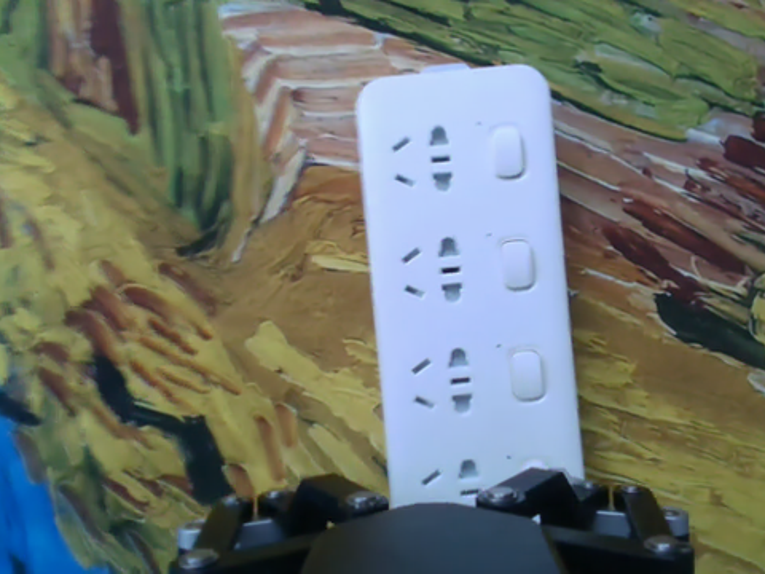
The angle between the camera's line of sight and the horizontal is 86°.
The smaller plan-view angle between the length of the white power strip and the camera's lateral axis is 85°.
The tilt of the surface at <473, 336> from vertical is 90°.
